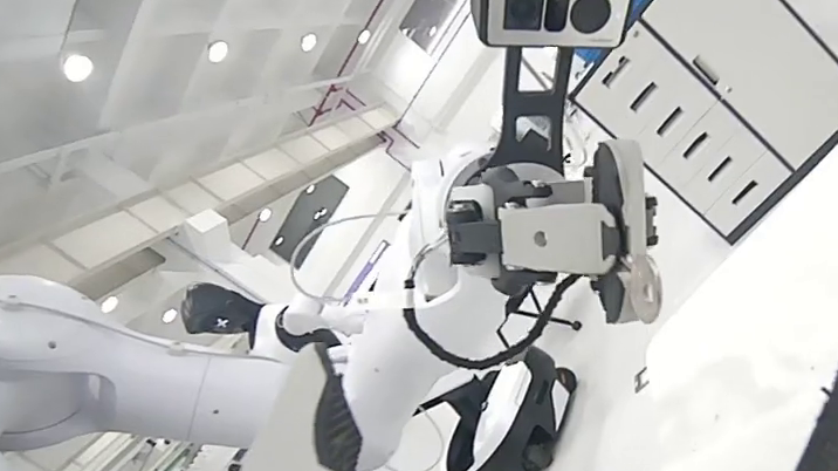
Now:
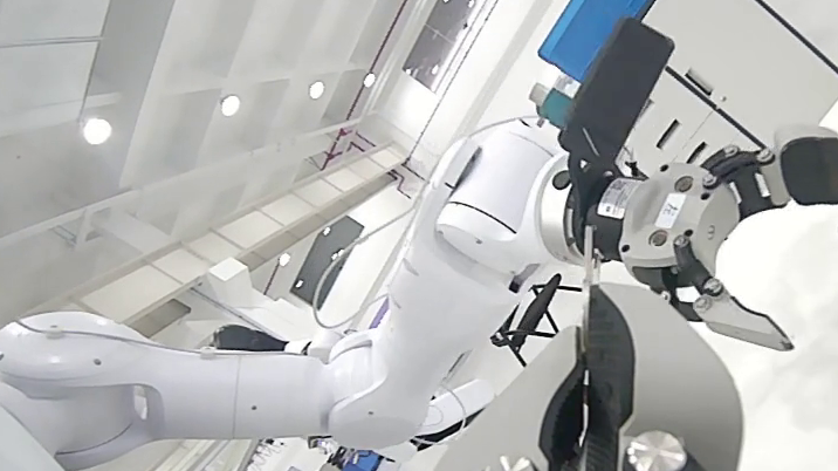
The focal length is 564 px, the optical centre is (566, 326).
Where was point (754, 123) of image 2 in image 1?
[759, 119]
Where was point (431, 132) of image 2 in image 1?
[424, 96]
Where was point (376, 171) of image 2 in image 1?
[365, 132]
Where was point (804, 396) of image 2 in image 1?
hidden
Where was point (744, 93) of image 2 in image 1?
[752, 87]
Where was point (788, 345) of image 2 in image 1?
moved
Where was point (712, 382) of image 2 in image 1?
moved
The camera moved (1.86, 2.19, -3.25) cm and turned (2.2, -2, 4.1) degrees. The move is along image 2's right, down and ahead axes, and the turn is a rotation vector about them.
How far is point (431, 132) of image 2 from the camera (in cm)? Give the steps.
Match in image 1: (424, 96)
Lens distortion: small
With the camera's turn undone = (424, 96) rotated by (-2.2, 2, -4.1) degrees = (432, 132)
Disparity in x = 432 − 431 = 1 px, too small to triangulate
Estimated depth ≈ 563.3 cm
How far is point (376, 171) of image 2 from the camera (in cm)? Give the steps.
Match in image 1: (365, 132)
Lens distortion: small
With the camera's turn undone = (365, 132) rotated by (-2.2, 2, -4.1) degrees = (377, 172)
Disparity in x = 377 − 376 = 1 px, too small to triangulate
Estimated depth ≈ 560.8 cm
